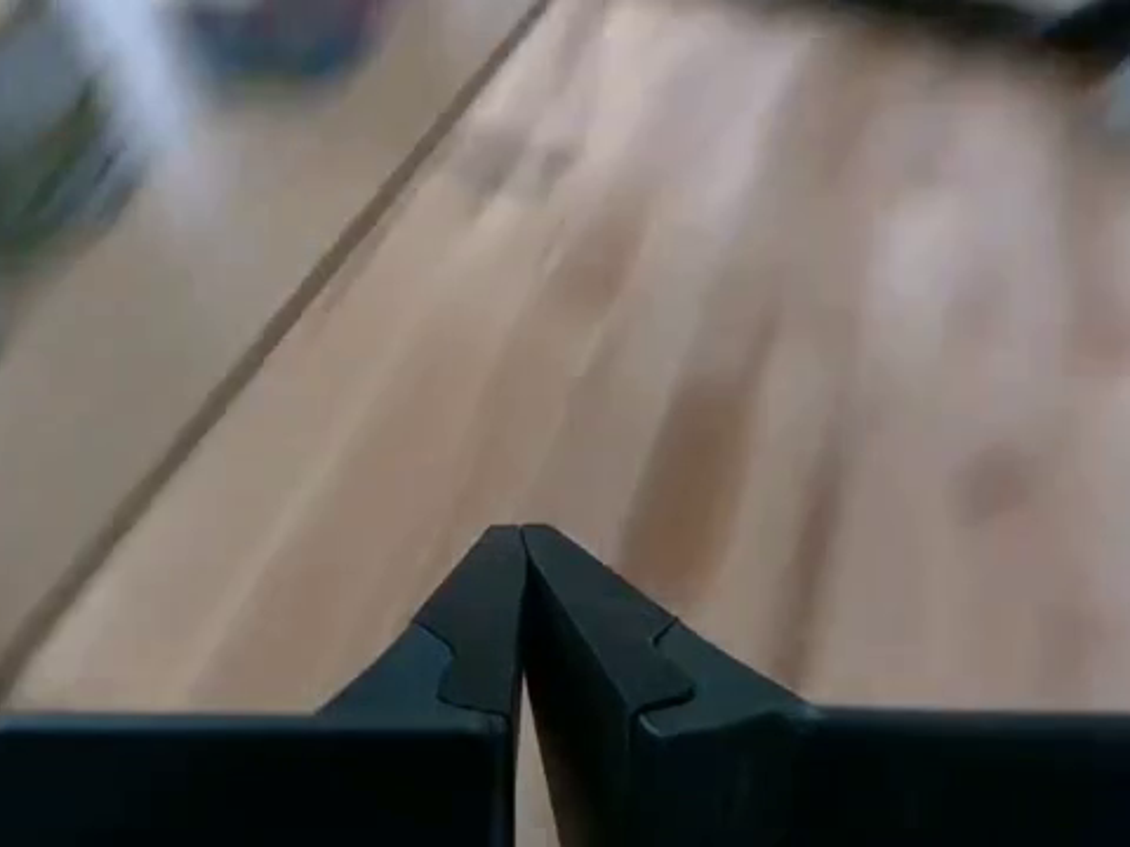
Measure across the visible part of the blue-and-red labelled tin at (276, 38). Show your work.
Real span ≈ 12.7 cm
Edge pixels: (201, 38), (375, 38)
Span in pixels = 375 - 201 = 174 px
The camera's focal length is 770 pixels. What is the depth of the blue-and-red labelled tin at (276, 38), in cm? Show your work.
Distance from the camera = focal length * real span / span in pixels = 770 * 12.7 / 174 = 56.2 cm
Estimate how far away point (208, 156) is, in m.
0.479
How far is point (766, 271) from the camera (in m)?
0.433
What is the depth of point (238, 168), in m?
0.474
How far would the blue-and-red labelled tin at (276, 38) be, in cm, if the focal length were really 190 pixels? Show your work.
Distance from the camera = focal length * real span / span in pixels = 190 * 12.7 / 174 = 13.9 cm
